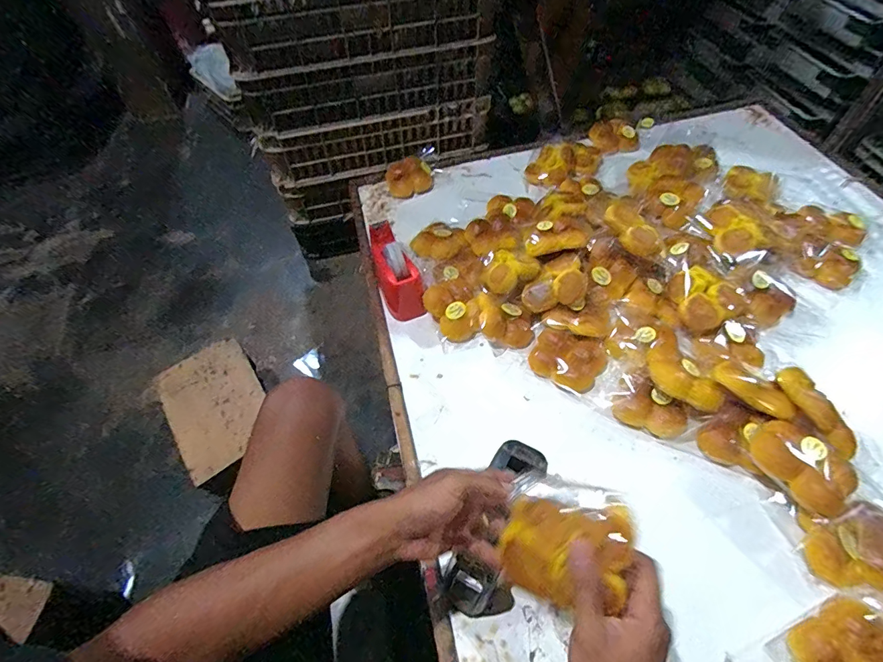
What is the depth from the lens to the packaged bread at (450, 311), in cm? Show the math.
Edges: (451, 282), (451, 342)
True size parallel to the image plane ≈ 11.6 cm
Apparent size = 342 - 282 = 60 px
Focal length ≈ 420 px
Distance from the camera = focal length × true size / apparent size = 420 × 11.6 / 60 = 81.2 cm
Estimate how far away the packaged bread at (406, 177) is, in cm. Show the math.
Edges: (386, 185), (431, 169)
True size parallel to the image plane ≈ 12.4 cm
Apparent size = √((431 - 386)² + (185 - 169)²) = 48 px
Distance from the camera = focal length × true size / apparent size = 420 × 12.4 / 48 = 108.5 cm
